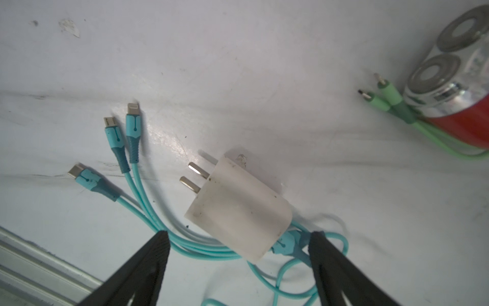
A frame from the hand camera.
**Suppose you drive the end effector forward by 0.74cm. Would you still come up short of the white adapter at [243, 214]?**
yep

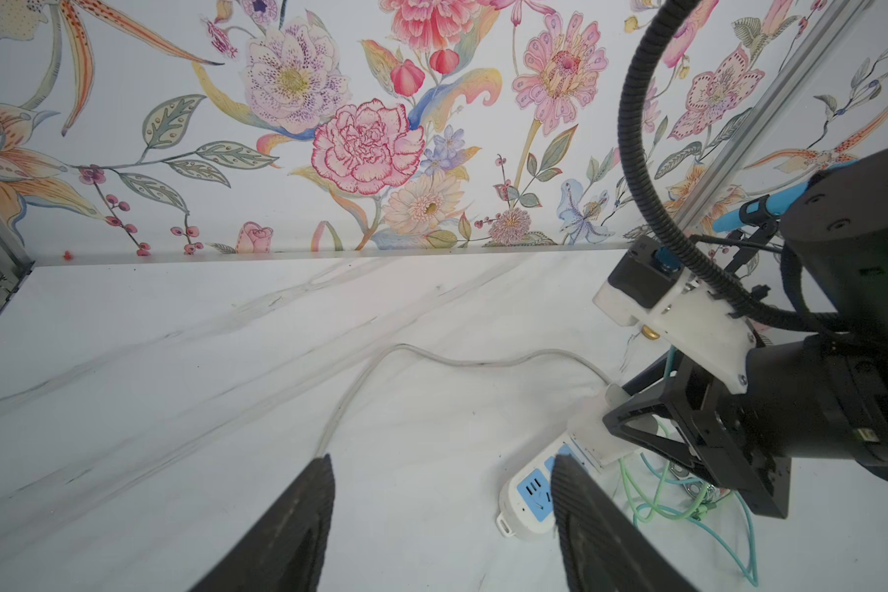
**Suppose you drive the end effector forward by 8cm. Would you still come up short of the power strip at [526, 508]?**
yep

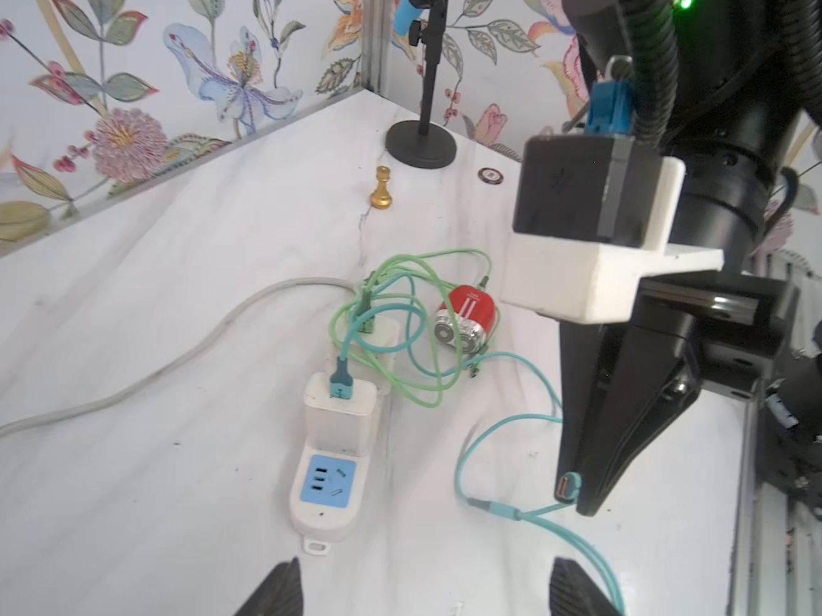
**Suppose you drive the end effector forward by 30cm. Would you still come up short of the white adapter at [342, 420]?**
nope

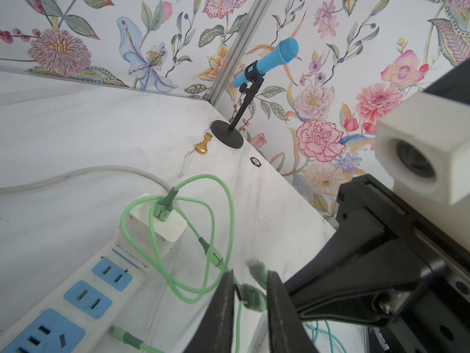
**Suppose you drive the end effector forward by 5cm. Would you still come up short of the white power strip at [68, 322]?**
nope

